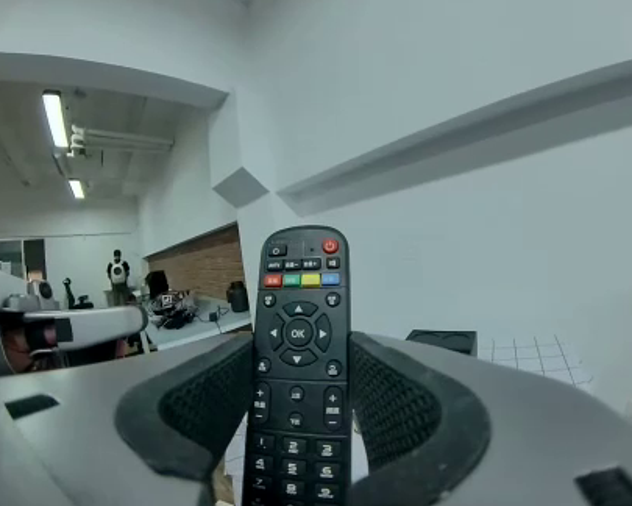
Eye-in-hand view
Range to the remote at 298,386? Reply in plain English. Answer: The range from the camera to the remote at 298,386 is 105 mm.
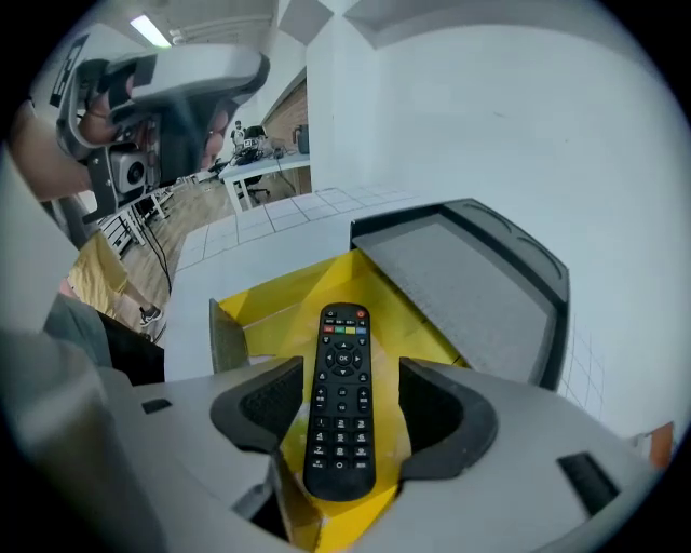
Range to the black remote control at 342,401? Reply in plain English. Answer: The range from the camera to the black remote control at 342,401 is 110 mm.
